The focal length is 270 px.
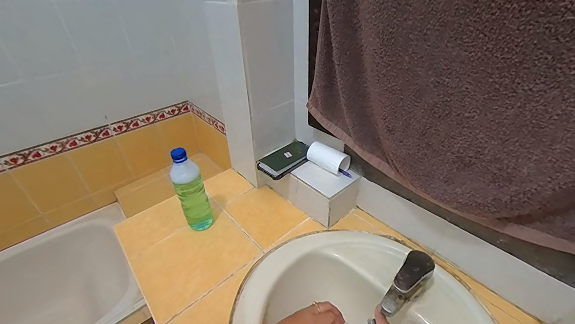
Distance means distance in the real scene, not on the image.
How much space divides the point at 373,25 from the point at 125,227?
2.487ft

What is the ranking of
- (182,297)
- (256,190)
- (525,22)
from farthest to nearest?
(256,190)
(182,297)
(525,22)

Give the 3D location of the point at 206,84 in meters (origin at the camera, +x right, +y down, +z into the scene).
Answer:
(-0.469, -0.446, 1.546)

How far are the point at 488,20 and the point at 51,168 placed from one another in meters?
1.705

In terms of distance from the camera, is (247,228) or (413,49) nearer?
(413,49)

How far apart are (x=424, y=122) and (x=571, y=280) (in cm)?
34.3

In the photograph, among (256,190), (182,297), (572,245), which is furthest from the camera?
(256,190)

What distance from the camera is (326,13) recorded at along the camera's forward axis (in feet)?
1.651

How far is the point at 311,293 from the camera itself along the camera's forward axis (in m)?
0.592

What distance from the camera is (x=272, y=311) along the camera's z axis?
566mm

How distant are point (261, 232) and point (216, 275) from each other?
0.155m

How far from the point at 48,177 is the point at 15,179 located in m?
0.115

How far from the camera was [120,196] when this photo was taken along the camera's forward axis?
1502 mm

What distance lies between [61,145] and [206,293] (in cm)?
120.1

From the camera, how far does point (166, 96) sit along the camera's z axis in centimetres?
141.6

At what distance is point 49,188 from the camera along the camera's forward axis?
1.309 metres

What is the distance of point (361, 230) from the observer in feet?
2.221

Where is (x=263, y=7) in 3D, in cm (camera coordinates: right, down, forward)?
(-5.5, -34.2, 59.4)

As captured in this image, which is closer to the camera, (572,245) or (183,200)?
(572,245)

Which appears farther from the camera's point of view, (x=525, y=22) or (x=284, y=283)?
(x=284, y=283)

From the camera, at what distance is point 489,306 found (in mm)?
523

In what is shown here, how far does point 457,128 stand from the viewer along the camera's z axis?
42.0 cm

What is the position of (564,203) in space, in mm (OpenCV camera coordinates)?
(371, 55, 364)
